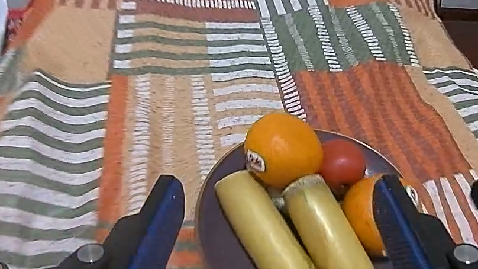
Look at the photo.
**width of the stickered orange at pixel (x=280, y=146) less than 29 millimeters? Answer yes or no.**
No.

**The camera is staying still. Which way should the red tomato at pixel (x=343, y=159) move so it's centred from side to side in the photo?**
Left.

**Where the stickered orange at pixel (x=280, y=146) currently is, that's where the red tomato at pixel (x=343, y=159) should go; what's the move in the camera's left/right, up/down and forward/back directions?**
Left 52 millimeters, up 17 millimeters and back 33 millimeters.

